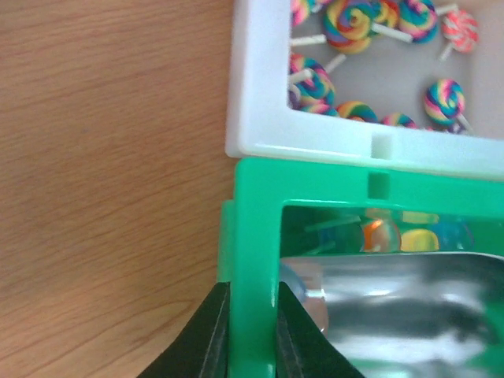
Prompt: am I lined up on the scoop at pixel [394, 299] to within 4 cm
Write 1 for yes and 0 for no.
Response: 0

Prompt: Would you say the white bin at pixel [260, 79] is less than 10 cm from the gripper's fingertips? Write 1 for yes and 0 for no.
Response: 1

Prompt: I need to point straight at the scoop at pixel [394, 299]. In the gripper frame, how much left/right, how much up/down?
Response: right: 5.8 cm, down: 2.1 cm

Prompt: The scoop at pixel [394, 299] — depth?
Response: 12.4 cm

